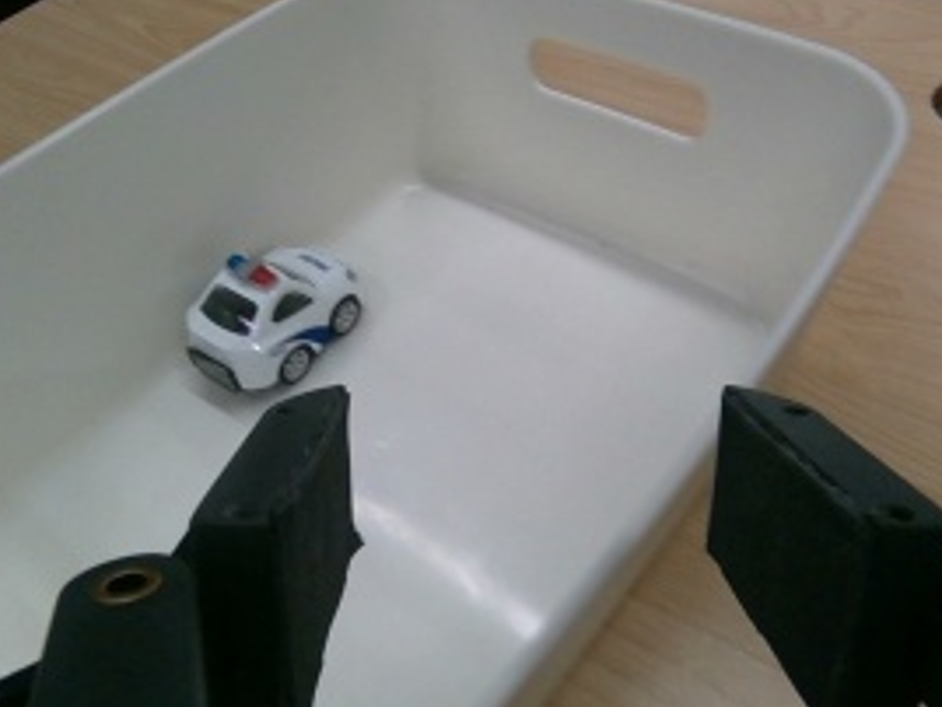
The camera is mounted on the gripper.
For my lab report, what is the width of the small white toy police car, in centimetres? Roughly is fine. 4 centimeters
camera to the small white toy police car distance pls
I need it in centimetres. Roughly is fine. 26 centimeters
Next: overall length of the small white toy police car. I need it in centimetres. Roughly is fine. 6 centimeters
